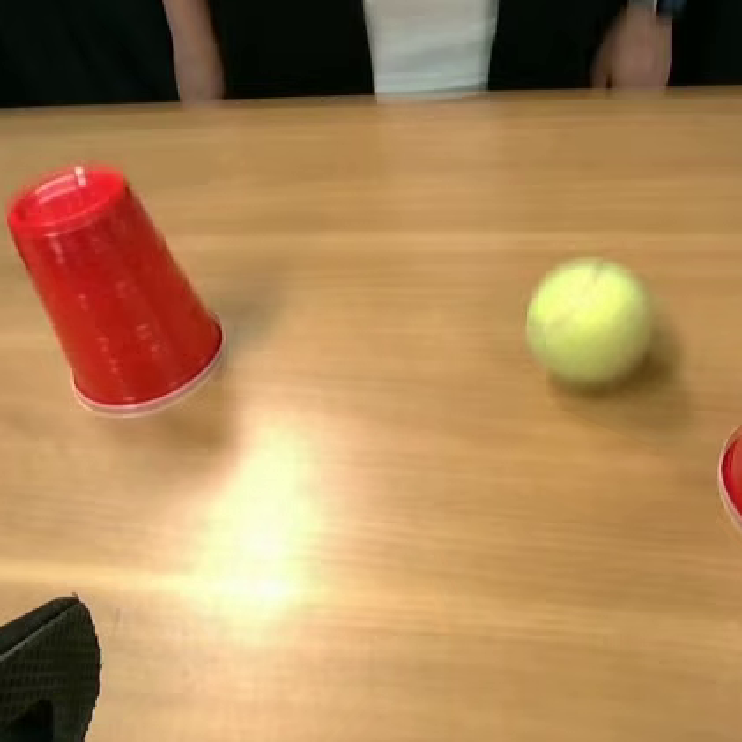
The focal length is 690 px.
- distance camera the yellow-green ball
Tell me briefly.
- 33.8 cm from the camera.
- width check, the yellow-green ball vs 13 cm: is it wider
- Nope.
